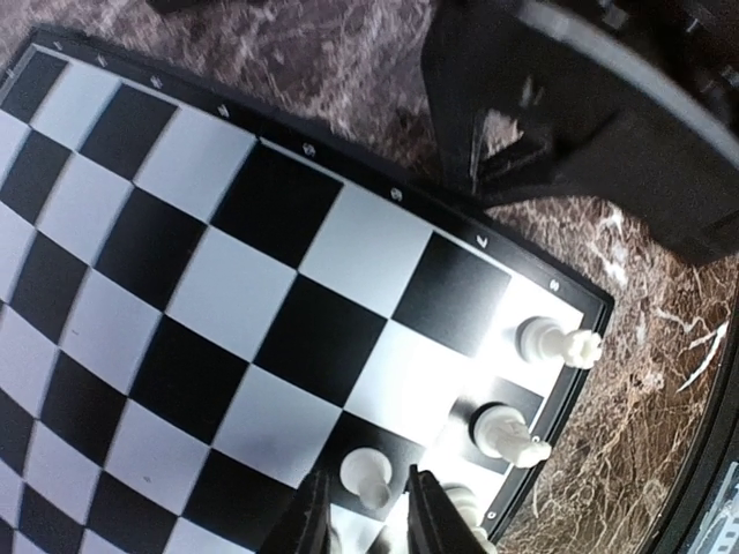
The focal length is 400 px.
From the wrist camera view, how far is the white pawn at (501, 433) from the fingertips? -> 4.5 centimetres
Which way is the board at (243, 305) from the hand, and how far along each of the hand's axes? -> 3.8 centimetres to the left, 3.2 centimetres up, 4.1 centimetres forward
